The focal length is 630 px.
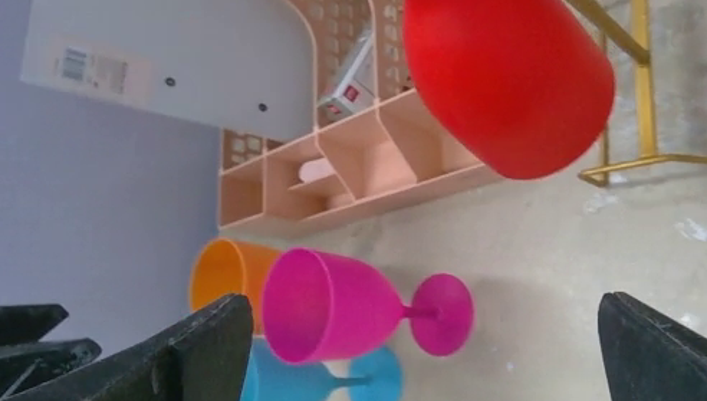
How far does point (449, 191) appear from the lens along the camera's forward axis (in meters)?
0.571

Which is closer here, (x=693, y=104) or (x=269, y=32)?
(x=693, y=104)

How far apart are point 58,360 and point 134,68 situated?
27.4cm

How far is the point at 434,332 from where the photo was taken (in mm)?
559

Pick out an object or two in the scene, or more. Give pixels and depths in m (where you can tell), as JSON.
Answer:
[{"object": "rack", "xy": [701, 157], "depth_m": 0.417}, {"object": "red glass", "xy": [500, 51]}]

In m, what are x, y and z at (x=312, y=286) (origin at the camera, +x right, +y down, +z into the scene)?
(-0.031, 0.069, 0.499)

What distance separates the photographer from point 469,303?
1.767ft

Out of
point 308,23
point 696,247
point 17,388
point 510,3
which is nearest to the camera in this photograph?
point 510,3

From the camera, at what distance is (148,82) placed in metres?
0.571

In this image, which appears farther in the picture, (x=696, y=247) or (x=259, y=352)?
(x=259, y=352)

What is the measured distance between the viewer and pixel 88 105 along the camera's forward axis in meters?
0.780

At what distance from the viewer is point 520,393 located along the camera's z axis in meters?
0.487

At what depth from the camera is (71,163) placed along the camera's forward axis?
30.30 inches

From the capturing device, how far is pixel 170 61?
1.911 ft

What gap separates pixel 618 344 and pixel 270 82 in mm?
539

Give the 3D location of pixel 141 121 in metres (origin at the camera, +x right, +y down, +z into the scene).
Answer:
(-0.260, -0.097, 0.823)

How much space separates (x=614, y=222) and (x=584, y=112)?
8.23 inches

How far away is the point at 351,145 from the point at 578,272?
0.835ft
